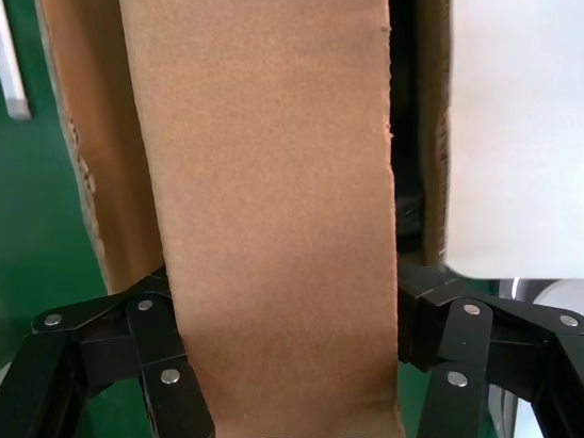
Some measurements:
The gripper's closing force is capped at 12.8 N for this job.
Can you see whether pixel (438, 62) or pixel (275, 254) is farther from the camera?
pixel (438, 62)

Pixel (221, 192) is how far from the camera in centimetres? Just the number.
10.5

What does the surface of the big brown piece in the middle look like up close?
Plain, matte and faintly speckled

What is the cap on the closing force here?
12.8 N

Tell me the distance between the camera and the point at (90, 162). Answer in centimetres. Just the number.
37.4

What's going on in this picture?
A black two-fingered gripper has its jaws on either side of a brown cardboard piece, with more cardboard, a white flat item and a green surface behind it.

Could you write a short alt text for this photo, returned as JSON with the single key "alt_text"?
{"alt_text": "A black robotic gripper around a piece of brown cardboard above a green surface"}

